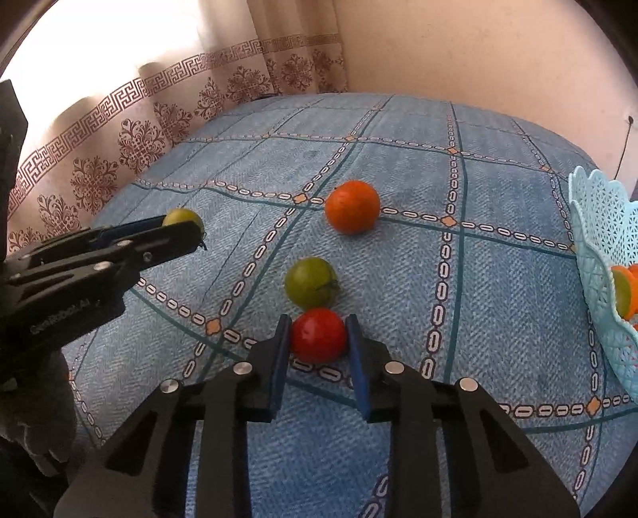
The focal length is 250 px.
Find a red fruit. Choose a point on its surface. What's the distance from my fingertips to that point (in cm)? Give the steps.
Where the fingertips would meet: at (318, 329), depth ≈ 12.9 cm
Red fruit: at (319, 330), depth ≈ 10.8 cm
Ahead = object depth - fingertip depth = 10.8 - 12.9 = -2.1 cm
Right of the fingertips ≈ 0.1 cm
Down from the fingertips ≈ -0.6 cm
Straight-line distance = sqrt(ahead^2 + right^2 + down^2) = sqrt((-2.1)^2 + 0.1^2 + (-0.6)^2) = 2.2 cm
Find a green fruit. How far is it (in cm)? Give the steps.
Location: (311, 285)
Edge pixels: (284, 286), (337, 280)
Size in pixels = sqrt((337 - 284)^2 + (286 - 280)^2) = 53 px
Real size ≈ 2.9 cm
Distance from the camera = focal length * real size / size in pixels = 250 * 2.9 / 53 = 13.7 cm
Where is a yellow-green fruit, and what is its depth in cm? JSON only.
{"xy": [180, 214], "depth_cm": 13.3}
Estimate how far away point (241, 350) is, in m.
0.132
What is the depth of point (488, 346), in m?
0.104
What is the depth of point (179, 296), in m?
0.165
